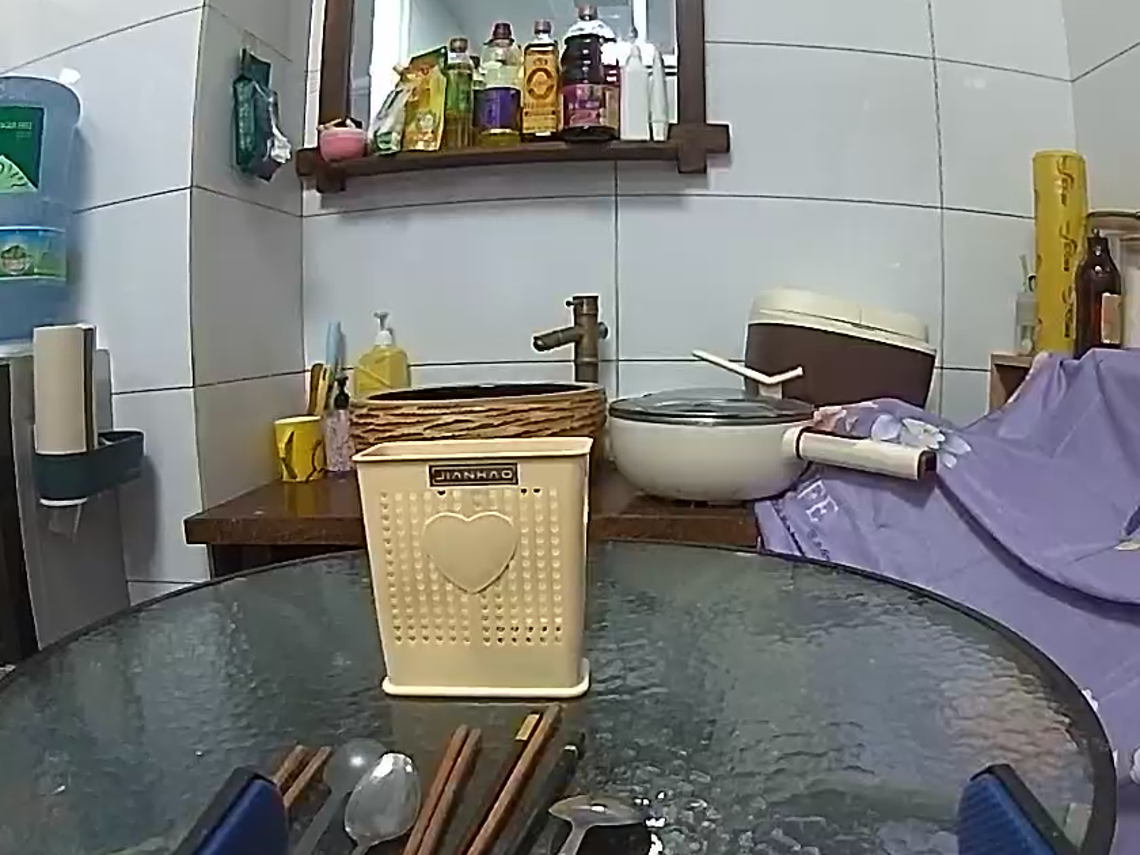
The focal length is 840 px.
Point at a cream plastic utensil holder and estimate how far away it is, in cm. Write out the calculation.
Location: (471, 527)
Endpoints: (371, 568), (585, 568)
Apparent size = 585 - 371 = 214 px
Physical size ≈ 13.3 cm
Distance = focal length · physical size / apparent size = 840 · 13.3 / 214 = 52.2 cm
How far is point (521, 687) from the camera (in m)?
0.519
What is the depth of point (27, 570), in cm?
91.1
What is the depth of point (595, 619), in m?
0.673
